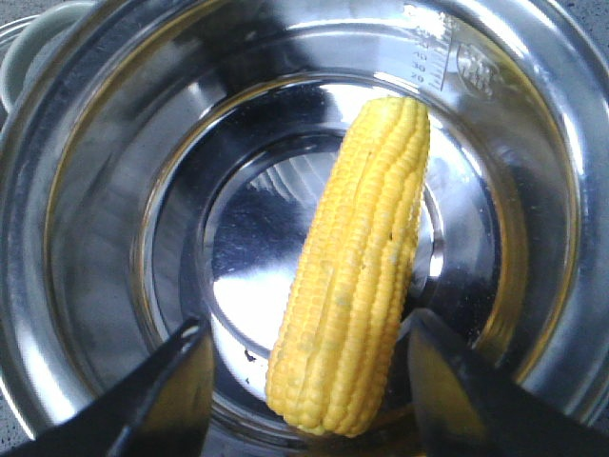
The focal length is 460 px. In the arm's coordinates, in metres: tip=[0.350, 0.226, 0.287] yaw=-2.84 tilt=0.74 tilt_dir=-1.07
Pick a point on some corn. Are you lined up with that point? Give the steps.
Corn: at (333, 351)
Where the gripper would land, going straight down: (343, 362)
Gap right in the image ≈ -0.003 m
Gap up in the image ≈ 0.004 m
Image right, in the arm's axes = (cos(yaw), sin(yaw)) = (cos(-2.84), sin(-2.84)) = (-0.955, -0.297)
Image up, in the arm's axes = (-sin(yaw), cos(yaw)) = (0.297, -0.955)
Move = gap right × image right + gap up × image up = -0.003 × (-0.955, -0.297) + 0.004 × (0.297, -0.955) = (0.004, -0.003) m
Target = tip + move = (0.350, 0.226) + (0.004, -0.003) = (0.354, 0.223) m
Distance to move = √(0.004² + (-0.003)²) = 0.005 m
Lined up (within 0.02 m)? 0.005 < 0.02, so yes
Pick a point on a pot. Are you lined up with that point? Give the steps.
Pot: at (169, 149)
Where the gripper would land, going straight down: (343, 362)
Gap right in the image ≈ -0.089 m
Gap up in the image ≈ 0.115 m
Image right, in the arm's axes = (cos(yaw), sin(yaw)) = (cos(-2.84), sin(-2.84)) = (-0.955, -0.297)
Image up, in the arm's axes = (-sin(yaw), cos(yaw)) = (0.297, -0.955)
Move = gap right × image right + gap up × image up = -0.089 × (-0.955, -0.297) + 0.115 × (0.297, -0.955) = (0.119, -0.083) m
Target = tip + move = (0.350, 0.226) + (0.119, -0.083) = (0.469, 0.143) m
Distance to move = √(0.119² + (-0.083)²) = 0.145 m
Lined up (within 0.02 m)? 0.145 ≥ 0.02, so no
